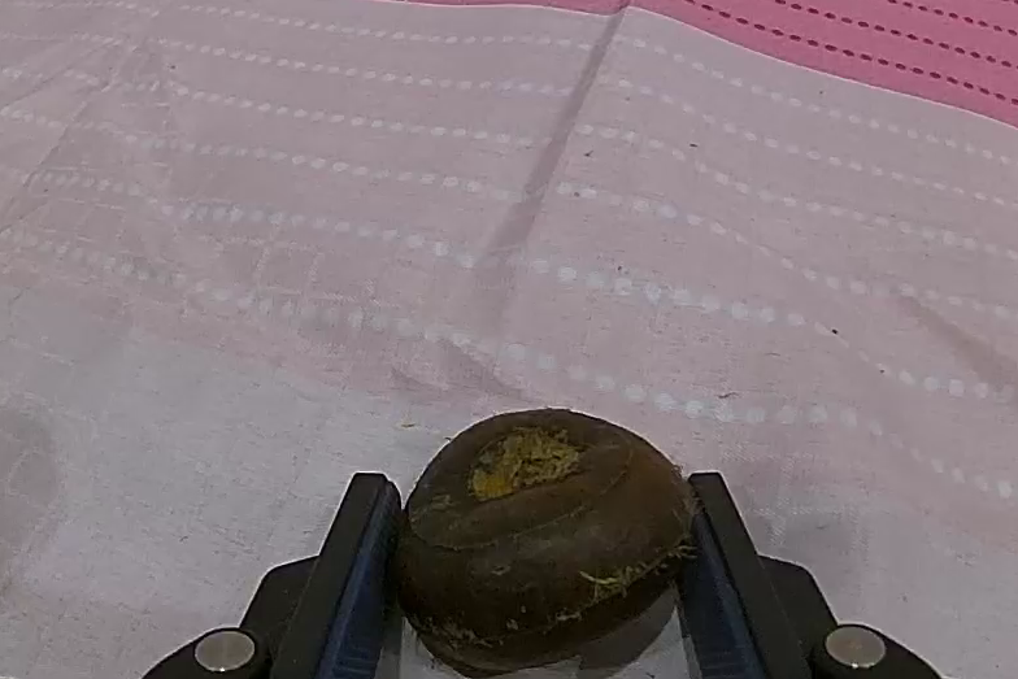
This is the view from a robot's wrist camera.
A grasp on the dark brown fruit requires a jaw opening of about 4.1 cm.
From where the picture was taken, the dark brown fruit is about 9.5 cm away.
